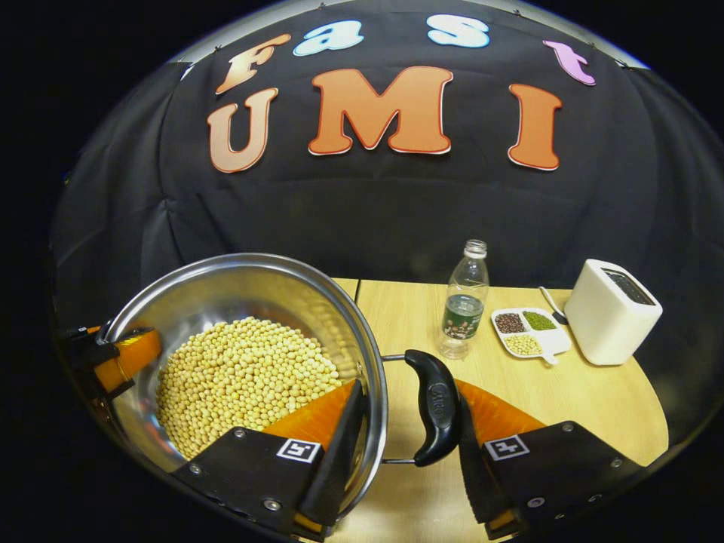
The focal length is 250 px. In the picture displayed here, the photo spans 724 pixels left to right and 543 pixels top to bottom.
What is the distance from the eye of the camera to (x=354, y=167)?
56.4cm

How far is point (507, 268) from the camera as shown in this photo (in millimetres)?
627

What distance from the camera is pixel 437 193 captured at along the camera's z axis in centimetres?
57.2

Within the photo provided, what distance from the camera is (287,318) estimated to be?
0.221 m

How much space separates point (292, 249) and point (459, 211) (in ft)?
1.627

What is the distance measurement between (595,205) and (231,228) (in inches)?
45.69

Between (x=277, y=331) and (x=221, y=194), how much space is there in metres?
0.666

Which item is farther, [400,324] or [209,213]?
[209,213]

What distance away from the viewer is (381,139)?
51.3 cm

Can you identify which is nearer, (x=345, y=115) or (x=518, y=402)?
(x=518, y=402)

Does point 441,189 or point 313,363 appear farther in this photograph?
point 441,189

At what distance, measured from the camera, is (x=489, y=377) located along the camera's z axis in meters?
0.320

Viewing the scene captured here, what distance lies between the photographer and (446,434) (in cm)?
8.2

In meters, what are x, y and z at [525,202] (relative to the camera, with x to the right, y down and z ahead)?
(0.435, -0.221, 0.524)

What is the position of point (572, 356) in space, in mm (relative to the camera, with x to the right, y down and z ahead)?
(401, 189, 307)

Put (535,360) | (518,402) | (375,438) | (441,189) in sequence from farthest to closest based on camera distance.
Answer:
(441,189) > (535,360) > (518,402) > (375,438)

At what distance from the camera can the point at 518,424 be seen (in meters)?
0.065

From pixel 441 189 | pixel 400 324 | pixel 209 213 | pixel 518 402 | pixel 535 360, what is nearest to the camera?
pixel 518 402

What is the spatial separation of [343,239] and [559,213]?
0.644 meters

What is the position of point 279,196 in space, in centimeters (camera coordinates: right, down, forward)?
(-23.9, -23.8, 62.9)

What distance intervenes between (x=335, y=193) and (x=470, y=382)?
57.4cm

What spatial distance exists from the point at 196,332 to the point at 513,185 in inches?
28.86

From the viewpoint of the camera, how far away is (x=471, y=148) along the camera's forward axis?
0.491 metres
